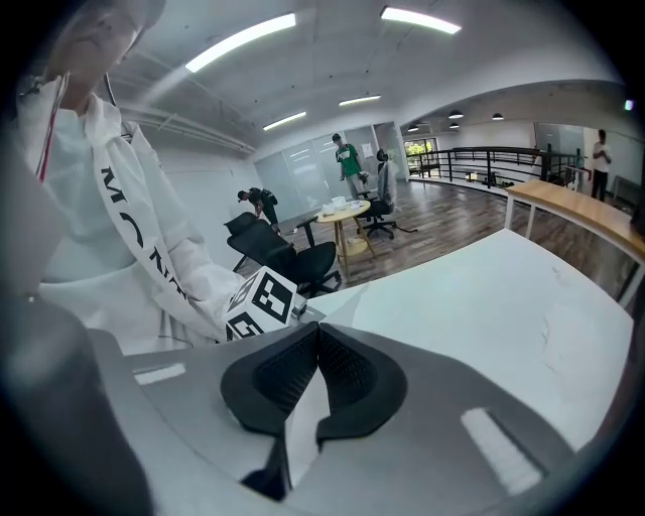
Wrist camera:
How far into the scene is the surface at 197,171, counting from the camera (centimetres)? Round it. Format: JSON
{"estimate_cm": 223}

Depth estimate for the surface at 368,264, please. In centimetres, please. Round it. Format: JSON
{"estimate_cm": 169}

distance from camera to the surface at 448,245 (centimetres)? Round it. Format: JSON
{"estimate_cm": 141}

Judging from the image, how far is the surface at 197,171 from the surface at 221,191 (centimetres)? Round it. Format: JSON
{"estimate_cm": 68}

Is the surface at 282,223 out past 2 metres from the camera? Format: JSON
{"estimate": true}

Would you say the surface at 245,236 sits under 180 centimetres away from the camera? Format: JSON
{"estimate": true}

